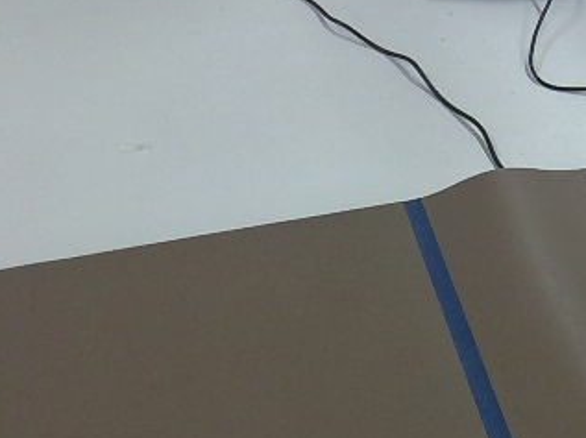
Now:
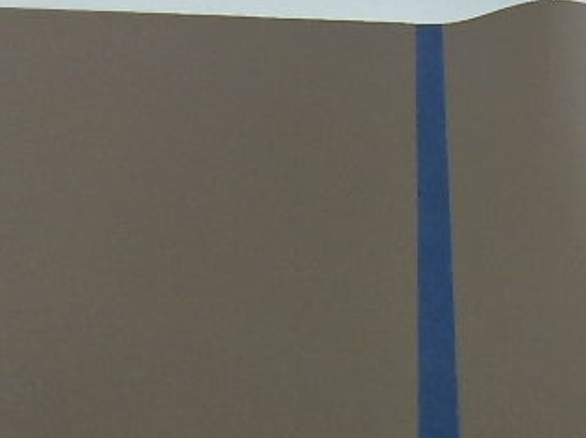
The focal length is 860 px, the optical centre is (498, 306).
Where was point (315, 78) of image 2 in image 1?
[355, 265]
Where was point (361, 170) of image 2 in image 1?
[413, 332]
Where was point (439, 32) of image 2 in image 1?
[420, 203]
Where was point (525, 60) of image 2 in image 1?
[486, 218]
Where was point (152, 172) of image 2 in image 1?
[283, 365]
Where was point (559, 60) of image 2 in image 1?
[507, 214]
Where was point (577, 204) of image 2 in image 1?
[552, 324]
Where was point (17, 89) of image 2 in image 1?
[160, 321]
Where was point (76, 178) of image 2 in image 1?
[236, 381]
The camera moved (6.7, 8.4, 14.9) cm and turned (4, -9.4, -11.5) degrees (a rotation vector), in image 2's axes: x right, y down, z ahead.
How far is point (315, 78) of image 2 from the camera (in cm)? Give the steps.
Match in image 1: (355, 265)
Lens distortion: small
With the camera's turn undone = (355, 265) rotated by (-4, 9.4, 11.5) degrees = (502, 312)
Parallax in y = 312 - 78 = 234 px
Pixels from centre = 312 - 306 = 6 px
Depth = (focal length · move down - pixels from centre · move ahead) / parallax = (860 · 8.4 - 6 · 14.9) / 234 = (7224 - 89.4) / 234 = 7134.6 / 234 = 30.5 cm
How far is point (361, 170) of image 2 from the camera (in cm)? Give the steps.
Match in image 1: (413, 332)
Lens distortion: small
With the camera's turn undone = (413, 332) rotated by (-4, 9.4, 11.5) degrees = (544, 388)
Parallax in y = 388 - 170 = 218 px
Pixels from centre = 388 - 306 = 82 px
Depth = (focal length · move down - pixels from centre · move ahead) / parallax = (860 · 8.4 - 82 · 14.9) / 218 = (7224 - 1221.8) / 218 = 6002.2 / 218 = 27.5 cm
